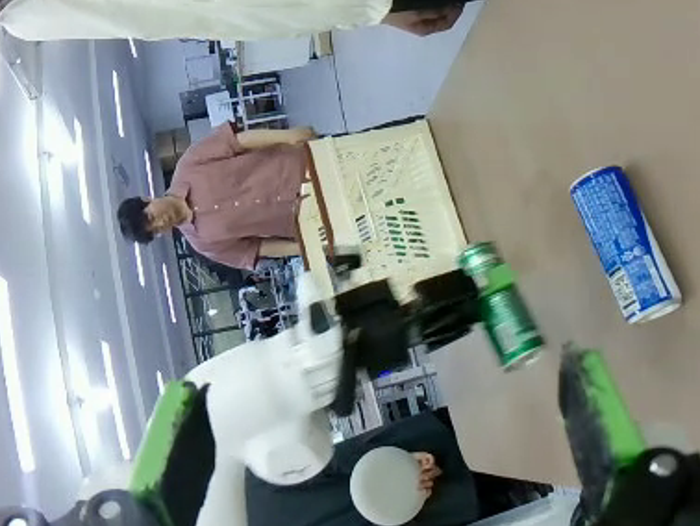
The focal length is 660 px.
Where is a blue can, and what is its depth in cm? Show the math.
Location: (623, 241)
Endpoints: (592, 170), (658, 318)
Size in the image = sqrt((658 - 592)^2 + (318 - 170)^2) = 162 px
Actual size ≈ 14.0 cm
Distance from the camera = focal length * actual size / size in the image = 660 * 14.0 / 162 = 57.0 cm
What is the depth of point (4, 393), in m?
2.850
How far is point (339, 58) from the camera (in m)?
4.541
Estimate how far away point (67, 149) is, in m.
4.504
